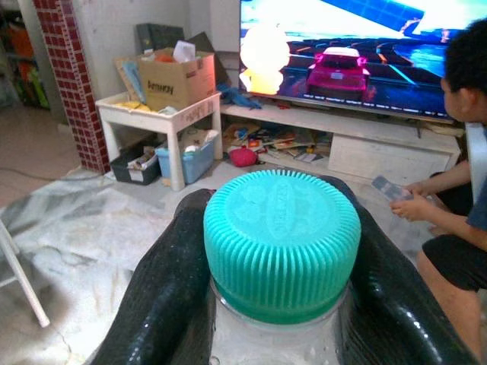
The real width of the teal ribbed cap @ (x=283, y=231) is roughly 31 millimetres.
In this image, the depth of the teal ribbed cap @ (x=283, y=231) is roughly 61 millimetres.
